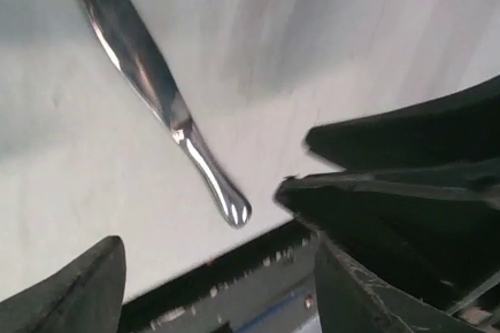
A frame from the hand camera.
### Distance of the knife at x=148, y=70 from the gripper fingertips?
roughly 7.6 cm

